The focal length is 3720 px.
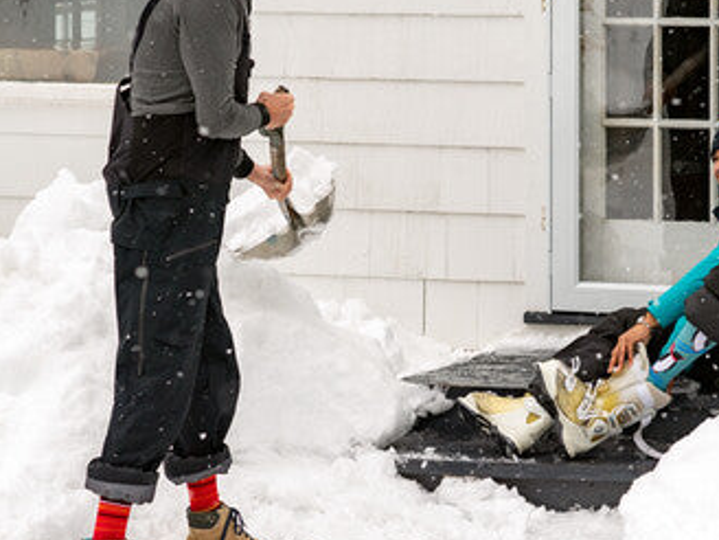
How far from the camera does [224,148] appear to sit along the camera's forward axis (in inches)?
384

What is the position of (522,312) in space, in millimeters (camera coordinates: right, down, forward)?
(668, 175, 15223)

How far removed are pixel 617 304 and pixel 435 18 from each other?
1.38 m

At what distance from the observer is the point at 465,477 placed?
447 inches

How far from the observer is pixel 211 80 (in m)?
9.40

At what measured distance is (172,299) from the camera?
375 inches

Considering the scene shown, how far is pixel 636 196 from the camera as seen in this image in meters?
15.2

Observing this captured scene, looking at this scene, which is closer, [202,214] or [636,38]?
[202,214]

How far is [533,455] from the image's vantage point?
37.8ft

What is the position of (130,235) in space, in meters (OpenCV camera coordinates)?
(-0.59, -0.09, 9.56)

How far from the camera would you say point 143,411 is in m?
9.47

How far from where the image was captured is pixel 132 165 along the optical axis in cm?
956

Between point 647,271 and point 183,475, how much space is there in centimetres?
544

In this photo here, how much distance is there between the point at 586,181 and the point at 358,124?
978 mm

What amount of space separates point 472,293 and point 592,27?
119 centimetres

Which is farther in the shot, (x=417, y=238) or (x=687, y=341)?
(x=417, y=238)

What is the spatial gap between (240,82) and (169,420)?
100 cm

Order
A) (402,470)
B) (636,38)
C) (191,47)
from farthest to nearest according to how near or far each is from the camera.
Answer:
(636,38) > (402,470) > (191,47)

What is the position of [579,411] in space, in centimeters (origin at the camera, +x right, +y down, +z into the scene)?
(67, 43, 1130)

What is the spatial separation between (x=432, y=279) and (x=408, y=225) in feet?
0.81

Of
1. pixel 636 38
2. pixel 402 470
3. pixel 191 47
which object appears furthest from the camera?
pixel 636 38

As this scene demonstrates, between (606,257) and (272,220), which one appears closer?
(272,220)

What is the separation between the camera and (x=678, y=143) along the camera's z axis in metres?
15.1
